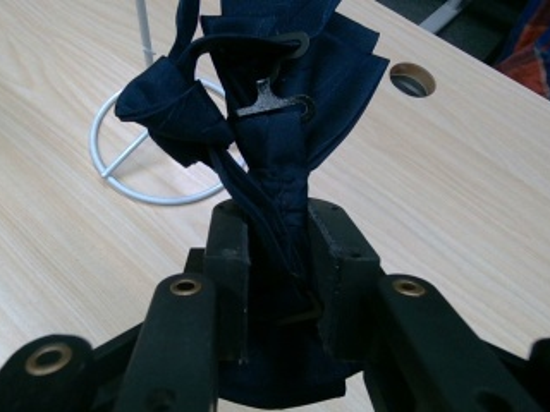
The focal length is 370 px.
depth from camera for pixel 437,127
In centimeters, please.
37.5 centimeters.
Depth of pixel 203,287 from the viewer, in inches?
2.7 inches.
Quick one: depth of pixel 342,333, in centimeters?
7.9 centimeters.
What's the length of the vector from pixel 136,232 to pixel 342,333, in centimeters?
22.9 centimeters.
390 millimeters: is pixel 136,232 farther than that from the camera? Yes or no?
No.
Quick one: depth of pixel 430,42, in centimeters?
43.5 centimeters.
